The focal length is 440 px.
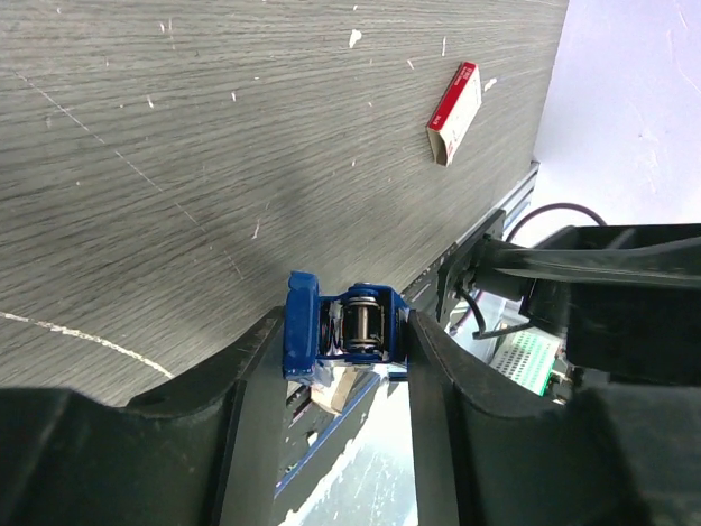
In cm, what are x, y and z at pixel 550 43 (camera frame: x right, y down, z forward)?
(25.2, -27.8, 55.1)

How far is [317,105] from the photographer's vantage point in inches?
8.07

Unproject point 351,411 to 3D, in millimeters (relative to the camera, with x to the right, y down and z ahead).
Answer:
(1, 116, 345)

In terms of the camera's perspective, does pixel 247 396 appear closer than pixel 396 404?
Yes

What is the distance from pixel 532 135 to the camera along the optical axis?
2.061 ft

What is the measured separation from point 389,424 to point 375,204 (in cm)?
25.5

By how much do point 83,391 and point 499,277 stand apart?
0.422 metres

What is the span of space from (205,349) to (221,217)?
84 mm

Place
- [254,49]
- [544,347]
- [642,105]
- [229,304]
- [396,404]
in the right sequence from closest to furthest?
[254,49] → [229,304] → [396,404] → [642,105] → [544,347]

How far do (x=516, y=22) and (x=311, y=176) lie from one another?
1.061 feet

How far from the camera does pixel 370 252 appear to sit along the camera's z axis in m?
0.297

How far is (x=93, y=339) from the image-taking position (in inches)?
5.63

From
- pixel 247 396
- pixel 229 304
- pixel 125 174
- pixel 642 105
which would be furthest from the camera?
pixel 642 105

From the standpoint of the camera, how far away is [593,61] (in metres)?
0.618

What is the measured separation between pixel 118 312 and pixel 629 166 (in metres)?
0.730

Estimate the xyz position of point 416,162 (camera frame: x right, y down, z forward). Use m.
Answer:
(0.048, -0.073, 0.317)

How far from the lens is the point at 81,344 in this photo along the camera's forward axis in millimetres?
140

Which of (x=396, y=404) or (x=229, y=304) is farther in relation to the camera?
(x=396, y=404)

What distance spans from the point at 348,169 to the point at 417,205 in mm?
114

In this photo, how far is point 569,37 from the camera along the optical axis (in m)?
0.620

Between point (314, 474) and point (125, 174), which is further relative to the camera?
point (314, 474)

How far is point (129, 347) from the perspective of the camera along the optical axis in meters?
0.156

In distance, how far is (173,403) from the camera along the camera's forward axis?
7.8cm
